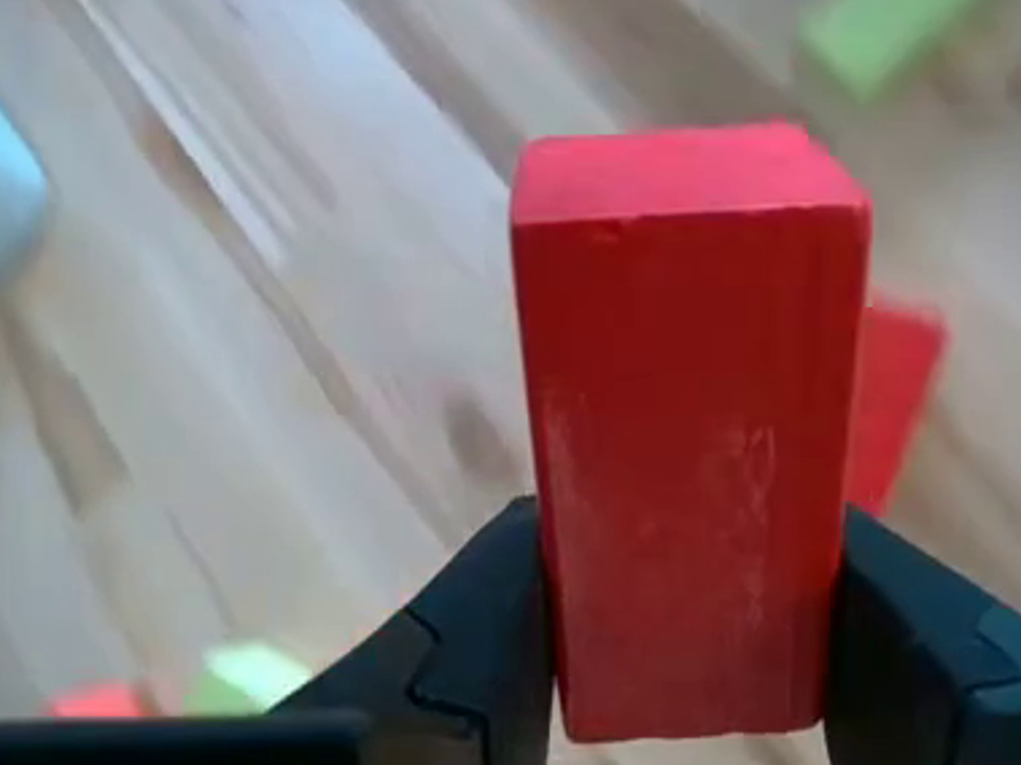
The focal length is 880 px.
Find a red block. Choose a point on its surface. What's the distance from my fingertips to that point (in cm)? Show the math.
Where the fingertips would meet: pixel (674, 532), depth ≈ 10.9 cm
Red block: pixel (690, 410), depth ≈ 7.9 cm
Forward = object depth - fingertip depth = 7.9 - 10.9 = -3.0 cm
Right of the fingertips ≈ -0.1 cm
Down from the fingertips ≈ -1.6 cm
Total distance = sqrt(forward^2 + right^2 + down^2) = sqrt((-3.0)^2 + (-0.1)^2 + (-1.6)^2) = 3.4 cm
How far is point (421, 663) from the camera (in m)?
0.07
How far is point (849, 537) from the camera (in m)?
0.09
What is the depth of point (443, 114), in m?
0.32
